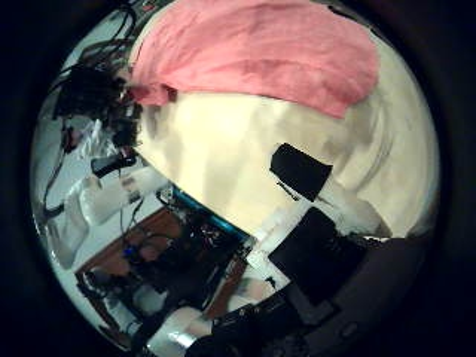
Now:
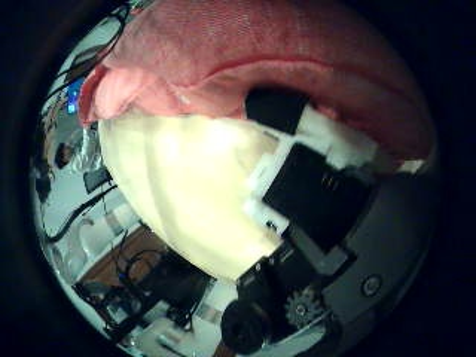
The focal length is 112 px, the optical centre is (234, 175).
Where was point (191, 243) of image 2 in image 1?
[255, 169]
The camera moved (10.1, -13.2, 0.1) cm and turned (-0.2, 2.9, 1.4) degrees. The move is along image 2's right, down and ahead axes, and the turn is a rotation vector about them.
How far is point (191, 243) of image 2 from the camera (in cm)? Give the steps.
Same point in image 1: (255, 169)
Lens distortion: too large to triangulate
Estimated depth ~ 17.4 cm
